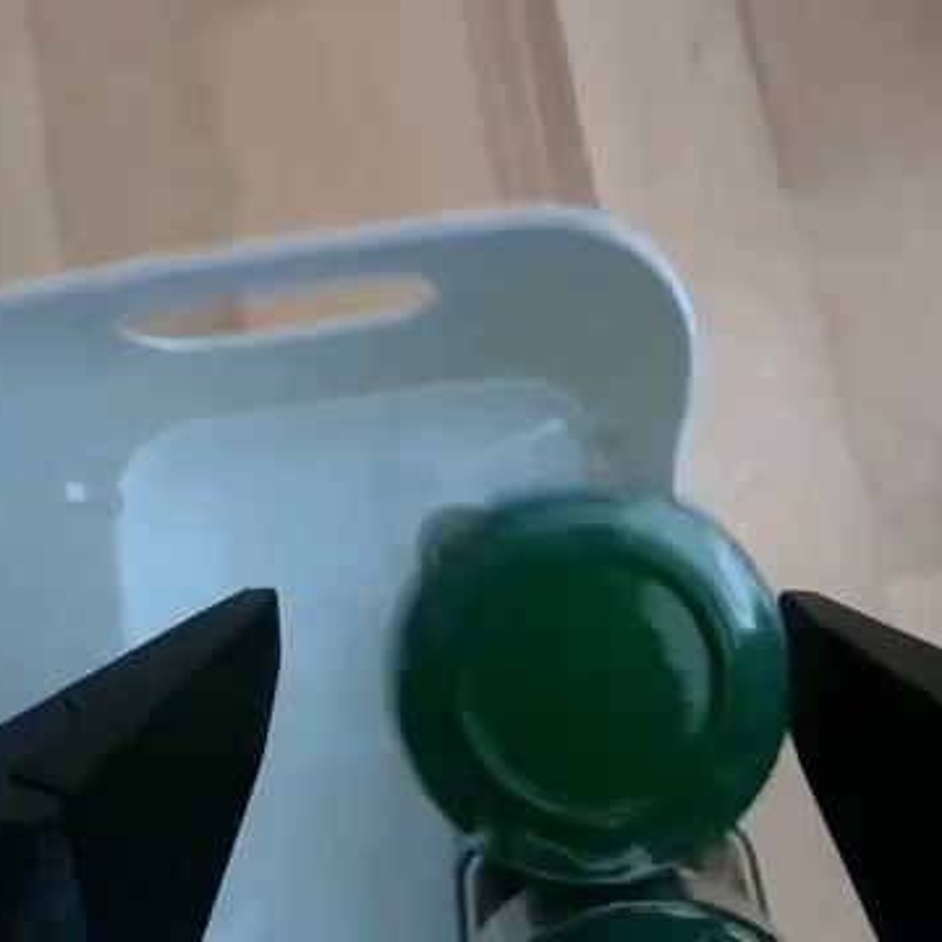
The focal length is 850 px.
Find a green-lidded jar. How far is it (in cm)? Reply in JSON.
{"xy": [590, 671], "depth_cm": 9.0}
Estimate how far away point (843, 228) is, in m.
0.204
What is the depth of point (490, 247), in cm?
13.4
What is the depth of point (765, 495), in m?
0.200
